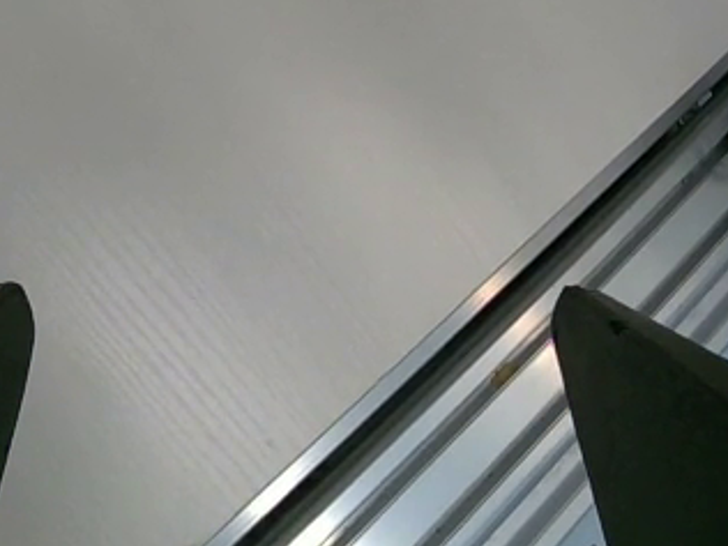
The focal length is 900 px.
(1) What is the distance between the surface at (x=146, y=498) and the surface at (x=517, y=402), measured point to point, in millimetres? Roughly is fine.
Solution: 171
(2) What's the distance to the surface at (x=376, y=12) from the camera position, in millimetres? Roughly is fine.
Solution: 405
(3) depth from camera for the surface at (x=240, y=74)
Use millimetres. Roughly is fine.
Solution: 374
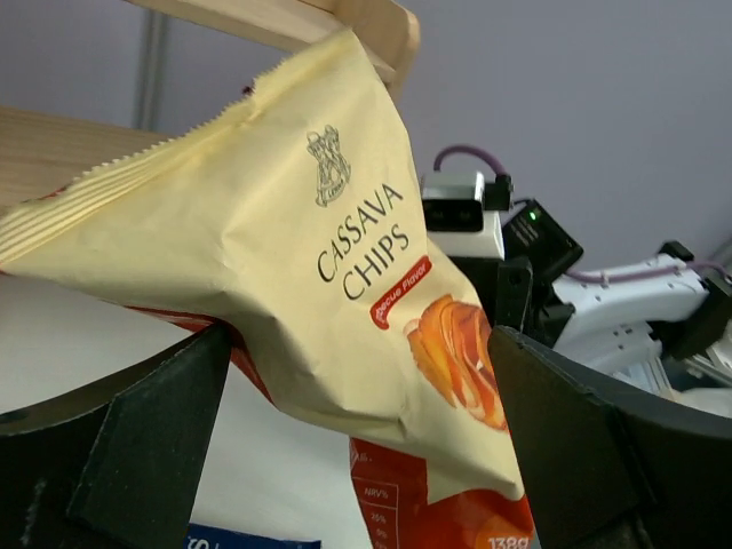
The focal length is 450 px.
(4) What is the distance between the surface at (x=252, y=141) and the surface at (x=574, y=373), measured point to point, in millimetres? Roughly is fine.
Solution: 104
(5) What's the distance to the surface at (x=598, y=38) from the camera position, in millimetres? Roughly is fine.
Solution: 618
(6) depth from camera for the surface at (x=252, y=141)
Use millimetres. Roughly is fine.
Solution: 127
